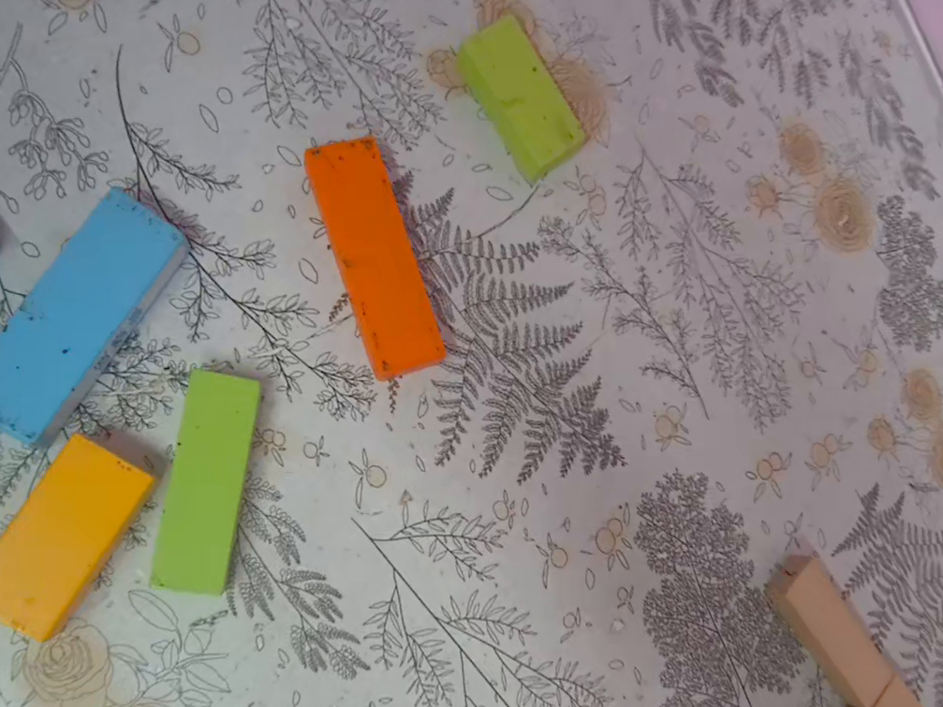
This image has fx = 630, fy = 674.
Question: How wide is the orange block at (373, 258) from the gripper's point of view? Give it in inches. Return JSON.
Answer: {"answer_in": 1.2}

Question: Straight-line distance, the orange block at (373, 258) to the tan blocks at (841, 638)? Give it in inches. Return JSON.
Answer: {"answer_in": 11.0}

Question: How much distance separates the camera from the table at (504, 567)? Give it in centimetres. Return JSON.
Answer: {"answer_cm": 27.7}

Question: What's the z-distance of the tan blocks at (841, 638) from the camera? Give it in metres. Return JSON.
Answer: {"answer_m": 0.314}

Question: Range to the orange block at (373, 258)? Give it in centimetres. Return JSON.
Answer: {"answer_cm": 25.6}

